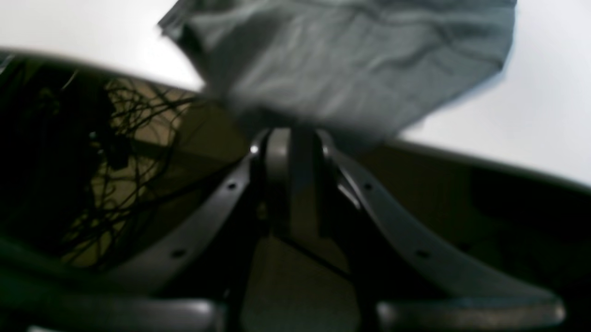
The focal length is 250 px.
What depth does the camera see point (192, 146) at? Reply in plain English.
The image puts point (192, 146) at a depth of 0.966 metres.
What depth does the camera see point (327, 314) at? Reply in plain English.
The image puts point (327, 314) at a depth of 0.757 metres.
What depth does the camera see point (81, 50) at? Reply in plain English.
The image puts point (81, 50) at a depth of 0.146 metres.
What depth does the camera see point (144, 161) at? Reply in plain English.
The image puts point (144, 161) at a depth of 0.903 metres.
What depth does the camera see point (327, 312) at? Reply in plain English.
The image puts point (327, 312) at a depth of 0.760 metres.
